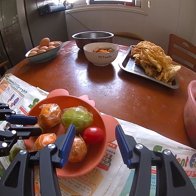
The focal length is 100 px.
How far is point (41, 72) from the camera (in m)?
0.31
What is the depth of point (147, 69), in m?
0.26
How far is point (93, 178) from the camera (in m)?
0.12
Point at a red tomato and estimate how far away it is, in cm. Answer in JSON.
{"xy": [93, 135], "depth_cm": 13.2}
